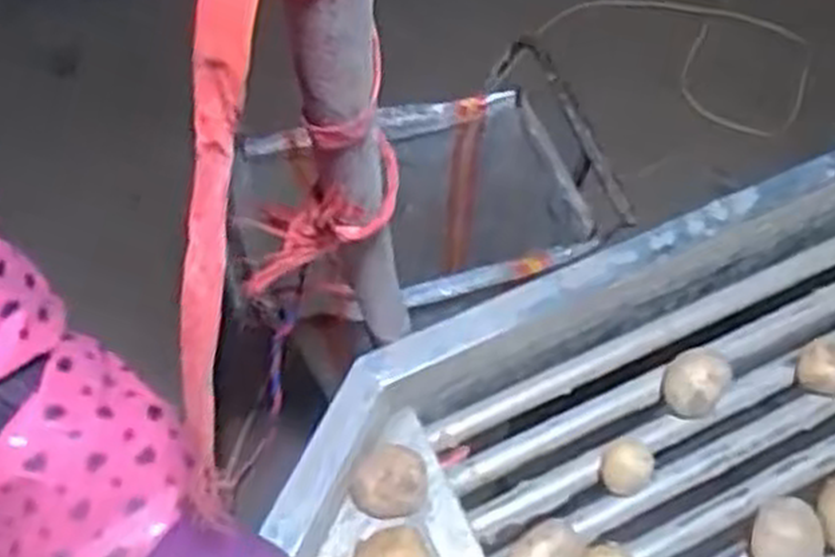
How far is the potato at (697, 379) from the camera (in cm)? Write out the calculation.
Edge pixels: (661, 382), (731, 382)
Physical span ≈ 4.7 cm
Apparent span = 731 - 661 = 70 px
Focal length ≈ 960 px
Depth = focal length × physical span / apparent span = 960 × 4.7 / 70 = 64.5 cm
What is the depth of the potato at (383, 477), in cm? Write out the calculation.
Edge pixels: (348, 482), (427, 482)
Physical span ≈ 4.9 cm
Apparent span = 427 - 348 = 79 px
Depth = focal length × physical span / apparent span = 960 × 4.9 / 79 = 59.5 cm
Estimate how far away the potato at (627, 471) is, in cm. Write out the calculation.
Edge pixels: (626, 439), (626, 496)
Physical span ≈ 3.6 cm
Apparent span = 496 - 439 = 57 px
Depth = focal length × physical span / apparent span = 960 × 3.6 / 57 = 60.6 cm
